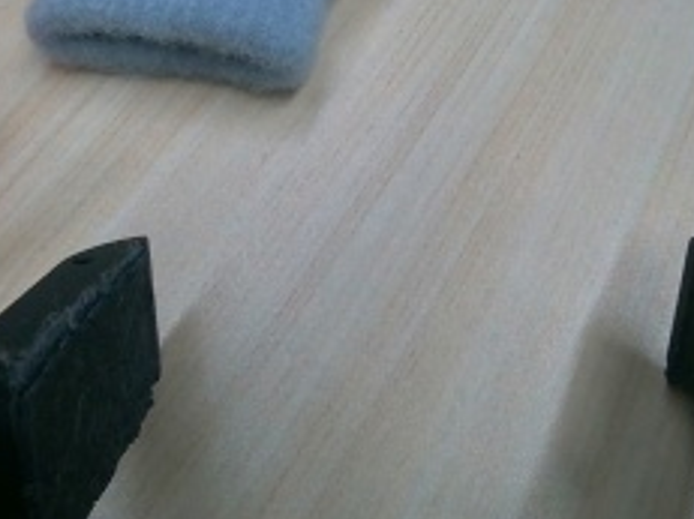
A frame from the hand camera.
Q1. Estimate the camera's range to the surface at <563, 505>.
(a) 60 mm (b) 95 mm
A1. b

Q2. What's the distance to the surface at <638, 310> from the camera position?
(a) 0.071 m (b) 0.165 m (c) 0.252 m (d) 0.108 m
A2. d

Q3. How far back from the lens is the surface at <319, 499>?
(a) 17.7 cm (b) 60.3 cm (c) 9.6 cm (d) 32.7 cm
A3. c

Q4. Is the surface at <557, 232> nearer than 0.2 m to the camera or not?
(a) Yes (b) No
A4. a

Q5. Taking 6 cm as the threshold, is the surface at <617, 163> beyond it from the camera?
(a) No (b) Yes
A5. b

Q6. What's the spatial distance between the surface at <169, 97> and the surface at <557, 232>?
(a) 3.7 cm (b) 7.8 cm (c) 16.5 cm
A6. b

